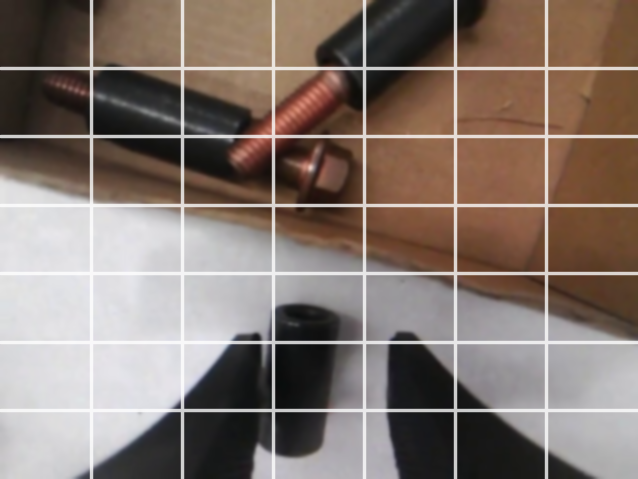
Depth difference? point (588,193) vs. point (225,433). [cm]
roughly 5.1 cm
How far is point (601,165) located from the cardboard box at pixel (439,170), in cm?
roughly 4.0 cm
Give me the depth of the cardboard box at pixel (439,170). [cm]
roughly 14.1 cm
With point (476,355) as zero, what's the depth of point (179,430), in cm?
roughly -7.4 cm
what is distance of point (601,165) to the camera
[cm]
roughly 12.6 cm
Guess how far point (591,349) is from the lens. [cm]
roughly 15.2 cm
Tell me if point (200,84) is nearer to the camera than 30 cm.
yes
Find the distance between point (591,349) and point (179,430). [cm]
roughly 13.0 cm
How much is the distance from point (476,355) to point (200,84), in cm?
roughly 11.3 cm
